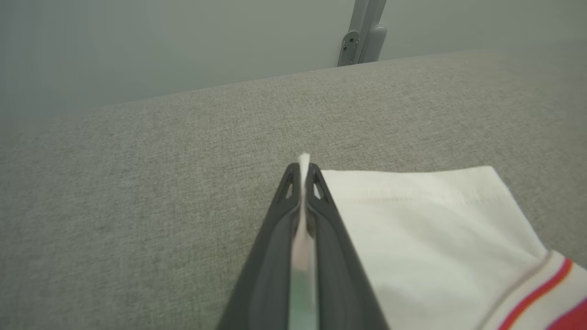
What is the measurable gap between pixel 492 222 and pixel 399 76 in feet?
0.433

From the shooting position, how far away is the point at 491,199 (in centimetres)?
12.0

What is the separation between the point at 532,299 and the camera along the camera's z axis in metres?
0.090

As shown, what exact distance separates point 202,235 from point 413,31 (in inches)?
23.21

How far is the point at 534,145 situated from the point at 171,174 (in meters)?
0.234

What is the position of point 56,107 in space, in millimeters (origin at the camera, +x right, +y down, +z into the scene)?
(-457, -97, 402)

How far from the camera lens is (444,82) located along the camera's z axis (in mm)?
186

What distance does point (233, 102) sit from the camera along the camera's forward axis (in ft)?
0.539

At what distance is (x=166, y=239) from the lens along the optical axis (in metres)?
0.103

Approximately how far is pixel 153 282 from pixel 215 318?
32 mm

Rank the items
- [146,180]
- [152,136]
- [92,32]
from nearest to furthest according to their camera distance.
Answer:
[146,180] → [152,136] → [92,32]

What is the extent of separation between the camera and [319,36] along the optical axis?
0.440 meters

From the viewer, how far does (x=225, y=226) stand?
0.353ft

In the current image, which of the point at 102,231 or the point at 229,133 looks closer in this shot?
the point at 102,231

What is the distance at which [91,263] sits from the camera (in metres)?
0.096

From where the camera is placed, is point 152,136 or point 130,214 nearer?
point 130,214

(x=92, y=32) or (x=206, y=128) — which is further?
(x=92, y=32)

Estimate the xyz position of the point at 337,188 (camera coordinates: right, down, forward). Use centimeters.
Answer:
(2.4, 1.7, 12.2)

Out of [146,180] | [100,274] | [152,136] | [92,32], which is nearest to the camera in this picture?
[100,274]

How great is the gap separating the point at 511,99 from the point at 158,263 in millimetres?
266

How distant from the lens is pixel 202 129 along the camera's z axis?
146mm

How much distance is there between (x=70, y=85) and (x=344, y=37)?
52.7 centimetres

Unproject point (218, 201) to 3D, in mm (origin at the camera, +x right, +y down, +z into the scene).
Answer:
(-39, 23, 115)
